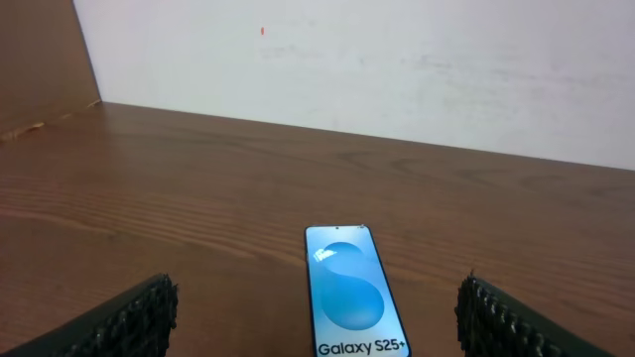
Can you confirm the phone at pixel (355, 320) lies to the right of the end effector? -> Yep.
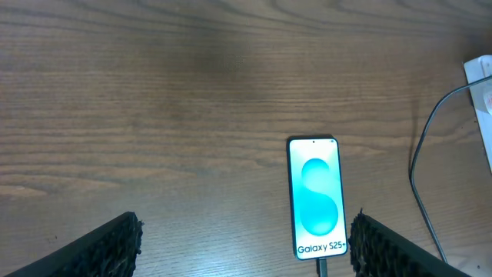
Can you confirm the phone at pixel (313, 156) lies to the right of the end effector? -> Yep.
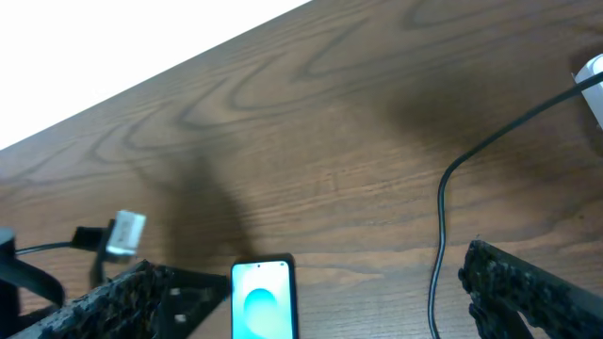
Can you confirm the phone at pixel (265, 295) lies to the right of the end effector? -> Nope.
